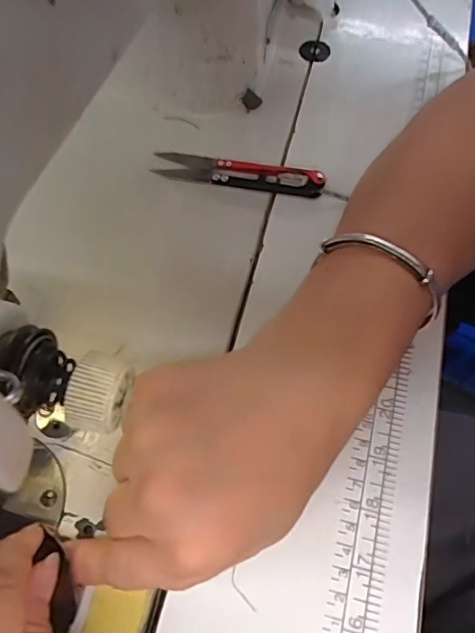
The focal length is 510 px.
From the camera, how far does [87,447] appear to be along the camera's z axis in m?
0.25

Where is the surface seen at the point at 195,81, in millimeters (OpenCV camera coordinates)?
(-26, -147, 320)

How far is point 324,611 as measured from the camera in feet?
0.72

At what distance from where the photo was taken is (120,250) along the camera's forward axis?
0.987 feet

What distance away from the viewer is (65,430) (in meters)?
0.25

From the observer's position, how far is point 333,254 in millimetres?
235

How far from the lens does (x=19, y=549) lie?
0.656ft

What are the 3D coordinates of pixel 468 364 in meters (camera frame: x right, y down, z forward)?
(0.357, 0.074, 0.775)

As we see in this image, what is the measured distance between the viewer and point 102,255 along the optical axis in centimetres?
29.7

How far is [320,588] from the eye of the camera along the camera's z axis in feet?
0.73

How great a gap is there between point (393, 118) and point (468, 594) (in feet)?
1.14

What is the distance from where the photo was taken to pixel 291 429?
18.8 cm

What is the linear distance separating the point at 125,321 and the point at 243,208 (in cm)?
10.1

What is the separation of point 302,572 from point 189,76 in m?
0.28

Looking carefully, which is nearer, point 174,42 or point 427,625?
point 174,42

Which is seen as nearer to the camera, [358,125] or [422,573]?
[422,573]

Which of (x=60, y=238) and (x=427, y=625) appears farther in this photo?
(x=427, y=625)

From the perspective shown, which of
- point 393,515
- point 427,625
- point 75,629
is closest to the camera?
point 75,629

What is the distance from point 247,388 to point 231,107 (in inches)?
8.60

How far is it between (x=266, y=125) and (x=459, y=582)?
1.163 feet

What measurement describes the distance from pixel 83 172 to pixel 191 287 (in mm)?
106

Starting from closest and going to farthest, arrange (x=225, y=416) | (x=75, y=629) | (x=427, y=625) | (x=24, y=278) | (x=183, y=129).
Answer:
1. (x=225, y=416)
2. (x=75, y=629)
3. (x=24, y=278)
4. (x=183, y=129)
5. (x=427, y=625)

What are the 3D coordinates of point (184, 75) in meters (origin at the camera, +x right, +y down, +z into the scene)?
(-0.033, -0.149, 0.316)
